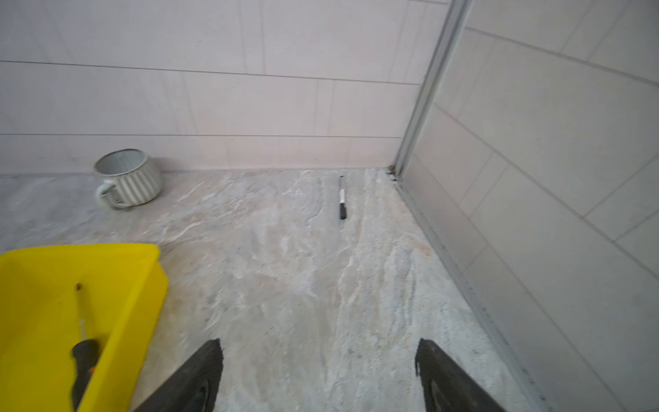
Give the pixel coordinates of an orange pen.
not in this picture
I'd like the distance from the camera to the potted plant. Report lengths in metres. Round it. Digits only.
not in view
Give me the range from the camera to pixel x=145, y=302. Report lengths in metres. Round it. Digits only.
0.28
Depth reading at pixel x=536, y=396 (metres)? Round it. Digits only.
0.32
